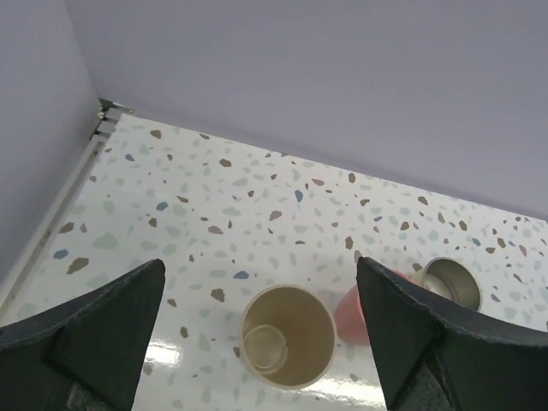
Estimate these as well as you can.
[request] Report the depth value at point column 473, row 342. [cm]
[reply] It's about 6.2 cm away.
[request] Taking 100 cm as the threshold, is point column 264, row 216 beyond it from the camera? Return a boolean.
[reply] false
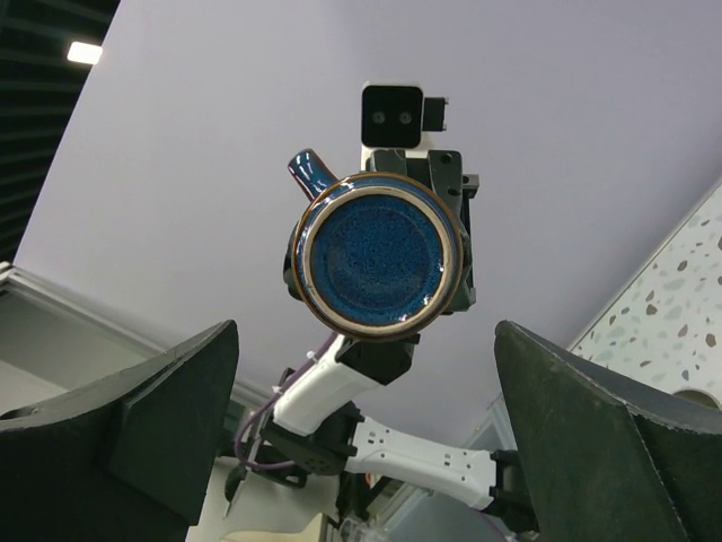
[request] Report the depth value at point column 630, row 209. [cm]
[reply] It's about 76.4 cm away.
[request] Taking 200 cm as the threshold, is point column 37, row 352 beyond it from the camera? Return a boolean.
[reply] true
